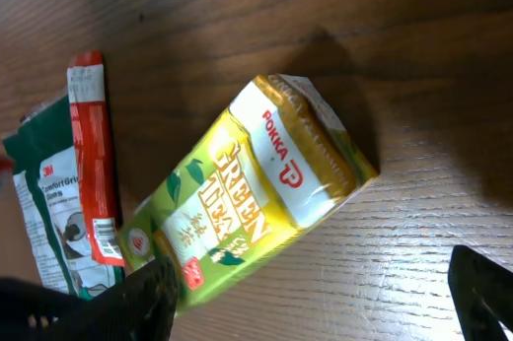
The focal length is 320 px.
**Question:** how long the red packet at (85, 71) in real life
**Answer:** 15.4 centimeters

